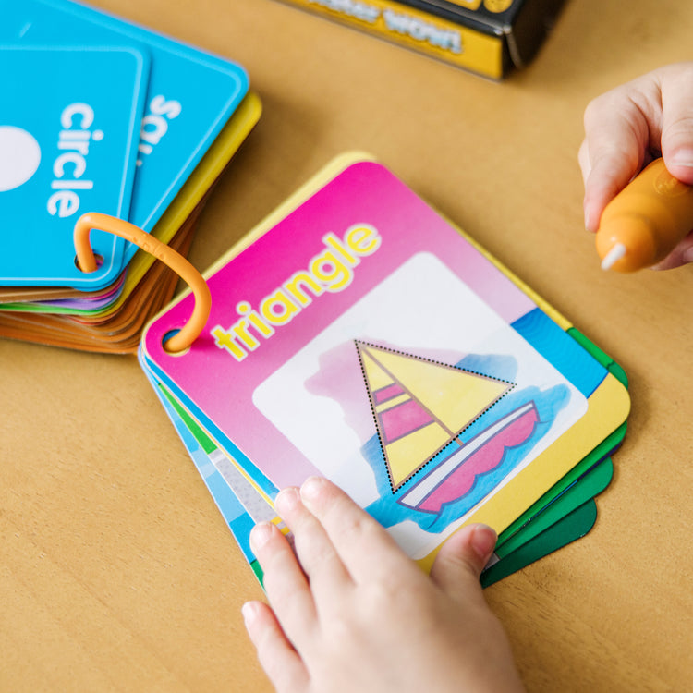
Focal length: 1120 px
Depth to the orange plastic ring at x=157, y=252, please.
230 mm.
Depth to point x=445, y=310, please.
244 mm.
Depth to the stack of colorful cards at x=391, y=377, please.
237 mm.
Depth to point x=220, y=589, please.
229 mm.
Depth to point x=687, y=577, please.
227 mm.
